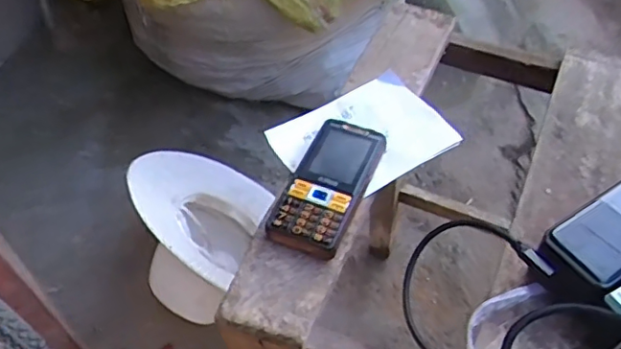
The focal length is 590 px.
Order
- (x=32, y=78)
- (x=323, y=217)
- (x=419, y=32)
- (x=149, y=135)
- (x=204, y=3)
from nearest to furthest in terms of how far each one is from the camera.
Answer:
(x=323, y=217) → (x=419, y=32) → (x=204, y=3) → (x=149, y=135) → (x=32, y=78)

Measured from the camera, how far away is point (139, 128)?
1.15 m

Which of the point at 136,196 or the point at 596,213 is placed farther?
the point at 136,196

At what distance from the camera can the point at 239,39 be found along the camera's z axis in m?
0.99

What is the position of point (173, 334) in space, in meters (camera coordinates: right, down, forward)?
(-0.202, 0.236, 0.871)

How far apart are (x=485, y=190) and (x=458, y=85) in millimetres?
219

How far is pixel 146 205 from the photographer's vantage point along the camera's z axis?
2.432ft

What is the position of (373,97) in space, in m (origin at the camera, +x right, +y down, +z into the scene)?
(0.058, -0.072, 0.547)

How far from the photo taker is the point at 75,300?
933mm

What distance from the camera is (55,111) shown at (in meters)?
1.21

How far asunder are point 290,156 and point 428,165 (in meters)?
0.56

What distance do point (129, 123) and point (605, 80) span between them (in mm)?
881

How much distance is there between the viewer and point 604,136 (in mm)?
491

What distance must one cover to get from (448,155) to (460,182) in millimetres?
51

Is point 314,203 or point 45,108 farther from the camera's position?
point 45,108

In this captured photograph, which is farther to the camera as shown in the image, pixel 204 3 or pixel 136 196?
pixel 204 3

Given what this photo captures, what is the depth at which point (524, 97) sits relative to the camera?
1.02 m

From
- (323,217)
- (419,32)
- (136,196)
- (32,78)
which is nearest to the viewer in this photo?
(323,217)

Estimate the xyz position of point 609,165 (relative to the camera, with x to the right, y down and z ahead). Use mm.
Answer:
(241, -7, 477)

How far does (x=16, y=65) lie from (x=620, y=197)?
125.1 centimetres

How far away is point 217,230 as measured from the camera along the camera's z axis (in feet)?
2.92

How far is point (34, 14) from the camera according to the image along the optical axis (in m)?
1.28

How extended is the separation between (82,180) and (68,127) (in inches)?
6.55
